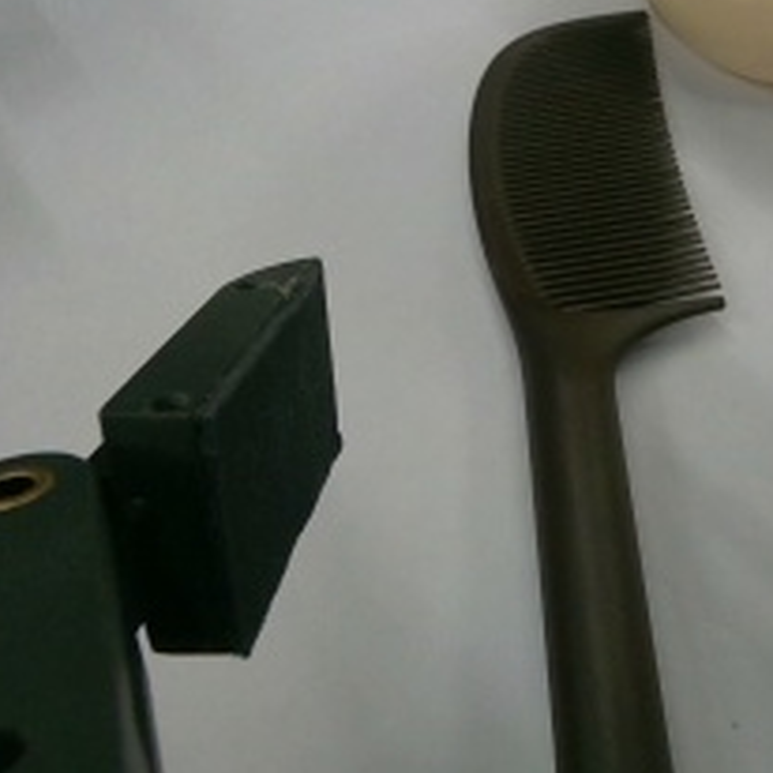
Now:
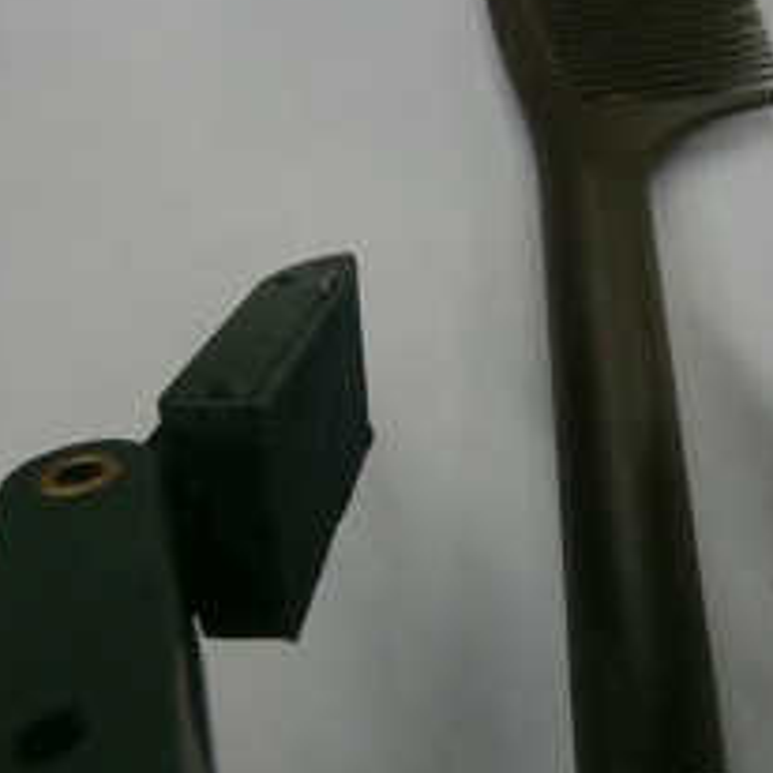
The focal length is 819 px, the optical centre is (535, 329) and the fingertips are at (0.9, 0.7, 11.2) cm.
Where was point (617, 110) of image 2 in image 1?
[584, 320]
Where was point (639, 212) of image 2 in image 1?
[607, 403]
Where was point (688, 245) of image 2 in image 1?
[650, 430]
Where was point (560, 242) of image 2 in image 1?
[541, 432]
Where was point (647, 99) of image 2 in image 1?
[609, 309]
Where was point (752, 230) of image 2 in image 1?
[702, 417]
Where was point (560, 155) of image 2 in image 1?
[539, 356]
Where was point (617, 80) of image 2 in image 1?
[583, 292]
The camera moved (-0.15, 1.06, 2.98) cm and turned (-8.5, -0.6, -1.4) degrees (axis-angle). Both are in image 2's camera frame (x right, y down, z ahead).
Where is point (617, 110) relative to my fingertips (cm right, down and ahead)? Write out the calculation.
In image 1: (584, 320)
Lens distortion: small
Without the rotation = (584, 320) rotated by (8.5, 0.6, 1.4) degrees = (595, 199)
Parallax in y = 199 − 110 = 89 px
Pixels from centre = 199 − 329 = -130 px
Depth = (focal length × move down − pixels from centre × move ahead) / parallax = (819 × 1.06 − (-130) × 2.98) / 89 = (868.14 − (-387.4)) / 89 = 1255.54 / 89 = 14.1 cm
Right of the camera = (x − centre x) × depth / focal length = (617 − 535) × 14.1 / 819 = 1.4 cm
Down from the camera = (y − centre y) × depth / focal length = (110 − 329) × 14.1 / 819 = -3.8 cm
Offset = (right, down, depth) − fingertips = (1.4, -3.8, 14.1) − (0.9, 0.7, 11.2) = (0.5, -4.5, 2.9) cm
Is that point where the fingertips would close? no
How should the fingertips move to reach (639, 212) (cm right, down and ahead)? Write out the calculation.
In image 1: (607, 403)
Lens distortion: small
Without the rotation = (607, 403) rotated by (8.5, 0.6, 1.4) degrees = (615, 283)
Parallax in y = 283 − 212 = 71 px
Pixels from centre = 283 − 329 = -46 px
Depth = (focal length × move down − pixels from centre × move ahead) / parallax = (819 × 1.06 − (-46) × 2.98) / 71 = (868.14 − (-137.08)) / 71 = 1005.22 / 71 = 14.2 cm
Right of the camera = (x − centre x) × depth / focal length = (639 − 535) × 14.2 / 819 = 1.8 cm
Down from the camera = (y − centre y) × depth / focal length = (212 − 329) × 14.2 / 819 = -2.0 cm
Offset = (right, down, depth) − fingertips = (1.8, -2.0, 14.2) − (0.9, 0.7, 11.2) = (0.9, -2.7, 3.0) cm
Is that point where the fingertips would close? no
